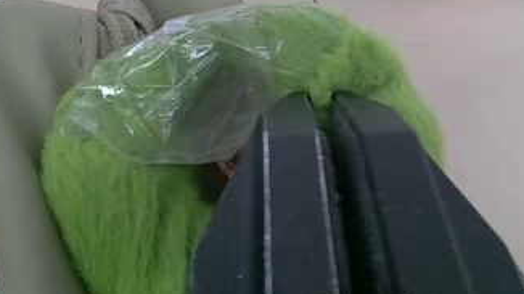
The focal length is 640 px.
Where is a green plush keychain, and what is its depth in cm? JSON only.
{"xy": [163, 110], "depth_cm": 10.6}
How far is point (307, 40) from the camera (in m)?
0.107
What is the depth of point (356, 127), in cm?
8.6
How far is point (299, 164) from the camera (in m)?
0.074
